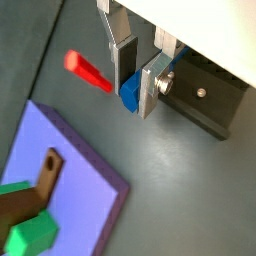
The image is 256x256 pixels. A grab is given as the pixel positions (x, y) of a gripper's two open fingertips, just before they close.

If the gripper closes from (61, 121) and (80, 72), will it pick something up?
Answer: No

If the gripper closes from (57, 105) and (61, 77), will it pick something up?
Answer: No

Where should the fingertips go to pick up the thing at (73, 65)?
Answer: [[79, 87], [92, 54]]

